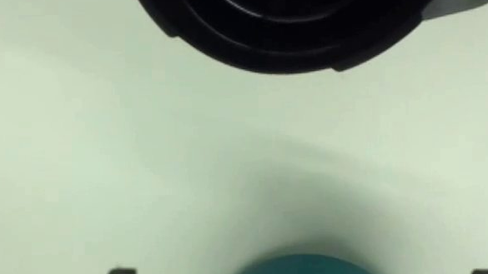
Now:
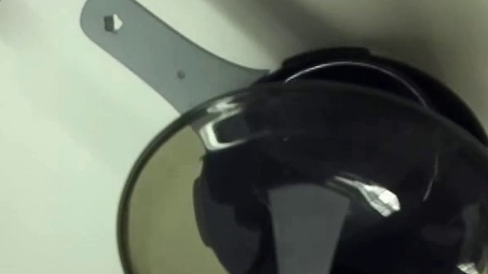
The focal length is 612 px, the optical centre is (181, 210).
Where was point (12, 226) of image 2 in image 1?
[8, 186]
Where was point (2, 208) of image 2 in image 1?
out of view
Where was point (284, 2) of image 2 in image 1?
out of view
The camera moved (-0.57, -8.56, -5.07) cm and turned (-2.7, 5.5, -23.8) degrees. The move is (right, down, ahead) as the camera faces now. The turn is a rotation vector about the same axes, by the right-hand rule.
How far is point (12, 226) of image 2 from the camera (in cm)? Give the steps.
Match in image 1: (8, 186)
Lens distortion: small
Corrected for the turn = (8, 186) rotated by (2.7, -5.5, 23.8) degrees = (-25, 74)
Shift in y = 74 − 226 = -152 px
Pixels from centre = 74 − 210 = -136 px
Depth = (focal length × move down − pixels from centre × move ahead) / shift = (612 × (-8.56) − (-136) × (-5.07)) / (-152) = (-5238.72 − 689.52) / (-152) = -5928.24 / (-152) = 39.0 cm
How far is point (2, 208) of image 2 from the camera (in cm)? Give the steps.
Match in image 1: out of view, so can't triangulate
Estimated depth ≈ 38.7 cm
